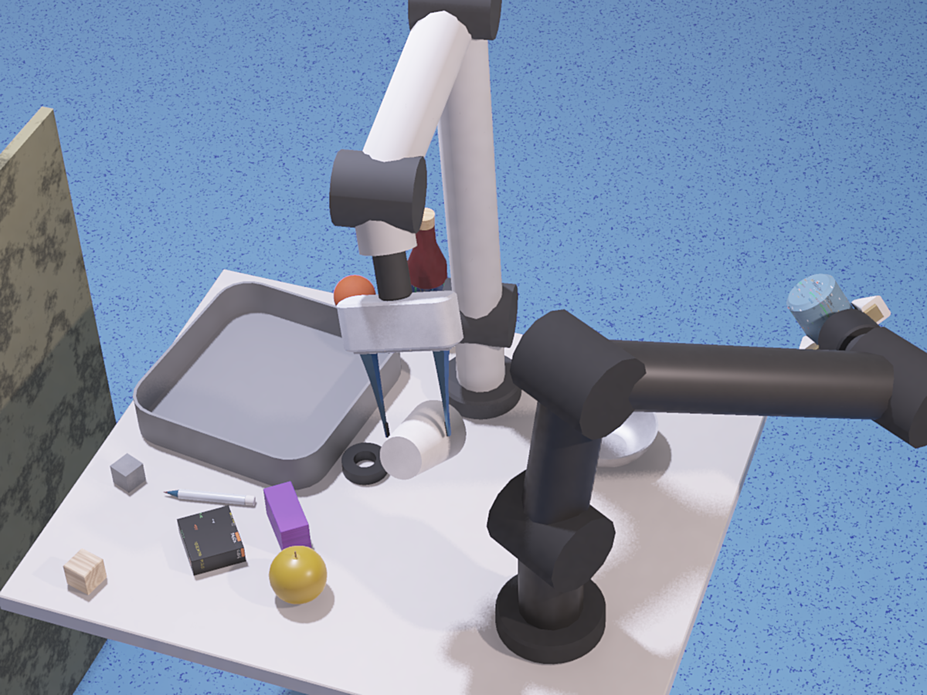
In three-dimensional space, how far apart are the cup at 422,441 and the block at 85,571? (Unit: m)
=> 0.55 metres
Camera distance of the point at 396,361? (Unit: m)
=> 2.93 metres
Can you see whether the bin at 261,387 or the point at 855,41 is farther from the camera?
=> the point at 855,41
